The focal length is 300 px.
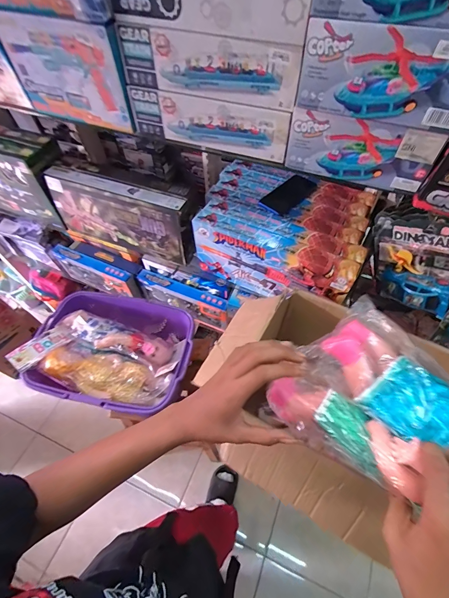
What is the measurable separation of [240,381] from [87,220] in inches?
30.58

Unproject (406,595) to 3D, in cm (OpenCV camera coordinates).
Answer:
(16.8, 27.4, 27.4)

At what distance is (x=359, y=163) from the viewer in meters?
0.45

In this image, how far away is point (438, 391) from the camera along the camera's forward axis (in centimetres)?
34.3

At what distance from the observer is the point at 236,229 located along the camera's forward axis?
28.11 inches

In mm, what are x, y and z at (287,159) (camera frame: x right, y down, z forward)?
(105, -233, 492)

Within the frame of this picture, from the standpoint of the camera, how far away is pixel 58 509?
379 mm

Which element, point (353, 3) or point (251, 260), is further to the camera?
point (251, 260)

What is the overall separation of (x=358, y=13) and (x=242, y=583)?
155.6 cm

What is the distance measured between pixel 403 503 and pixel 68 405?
1530mm

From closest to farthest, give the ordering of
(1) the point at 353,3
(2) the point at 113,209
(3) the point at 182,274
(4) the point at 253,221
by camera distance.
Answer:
(1) the point at 353,3 < (4) the point at 253,221 < (2) the point at 113,209 < (3) the point at 182,274

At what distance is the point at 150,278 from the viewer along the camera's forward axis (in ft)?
3.46

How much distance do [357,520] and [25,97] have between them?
101.7 centimetres

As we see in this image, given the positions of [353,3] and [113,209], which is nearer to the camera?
[353,3]

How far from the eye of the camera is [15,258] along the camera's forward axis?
139.1 centimetres

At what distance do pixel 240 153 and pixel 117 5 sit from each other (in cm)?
26.1

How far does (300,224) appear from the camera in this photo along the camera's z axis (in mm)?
718

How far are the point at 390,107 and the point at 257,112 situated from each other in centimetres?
18.5

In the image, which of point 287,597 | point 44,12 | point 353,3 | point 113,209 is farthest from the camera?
point 287,597

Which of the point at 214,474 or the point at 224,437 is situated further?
the point at 214,474

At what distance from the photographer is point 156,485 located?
1.32m

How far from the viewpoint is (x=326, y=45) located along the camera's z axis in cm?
35.5

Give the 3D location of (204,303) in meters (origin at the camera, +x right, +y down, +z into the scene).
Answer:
(-0.070, 0.015, 1.013)
